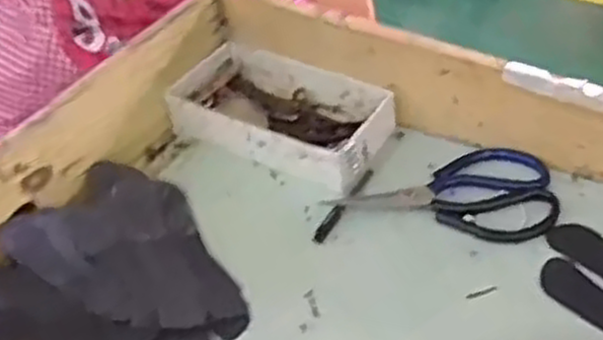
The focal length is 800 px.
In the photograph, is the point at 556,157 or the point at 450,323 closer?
the point at 450,323

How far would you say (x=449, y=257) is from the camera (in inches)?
24.75

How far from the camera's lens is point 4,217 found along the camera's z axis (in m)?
0.631

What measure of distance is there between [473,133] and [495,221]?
98mm

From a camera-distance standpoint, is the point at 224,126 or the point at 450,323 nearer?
the point at 450,323

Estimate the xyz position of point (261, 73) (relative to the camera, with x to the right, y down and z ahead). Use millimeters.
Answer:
(-37, -95, 804)

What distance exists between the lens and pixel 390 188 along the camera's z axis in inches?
26.91

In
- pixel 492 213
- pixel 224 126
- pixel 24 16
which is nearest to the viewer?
pixel 492 213

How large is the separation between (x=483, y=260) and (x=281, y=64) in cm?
28.7

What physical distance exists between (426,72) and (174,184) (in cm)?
23.8

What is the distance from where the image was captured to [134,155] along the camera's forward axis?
2.416ft

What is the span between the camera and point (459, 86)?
68.1cm

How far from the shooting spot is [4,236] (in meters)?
0.644

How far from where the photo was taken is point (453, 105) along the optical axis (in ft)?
2.302

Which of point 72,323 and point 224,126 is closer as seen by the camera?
point 72,323

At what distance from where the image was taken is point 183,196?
2.311 ft

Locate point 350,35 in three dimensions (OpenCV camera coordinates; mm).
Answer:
(43, -119, 706)

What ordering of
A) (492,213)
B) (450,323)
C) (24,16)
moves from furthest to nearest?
(24,16) → (492,213) → (450,323)

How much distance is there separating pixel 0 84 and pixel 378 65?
483 mm

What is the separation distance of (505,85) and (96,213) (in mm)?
337

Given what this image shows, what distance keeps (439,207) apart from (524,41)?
1.837 metres

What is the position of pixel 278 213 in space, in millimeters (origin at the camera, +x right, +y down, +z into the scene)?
(-18, 36, 677)

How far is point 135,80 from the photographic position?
27.98 inches
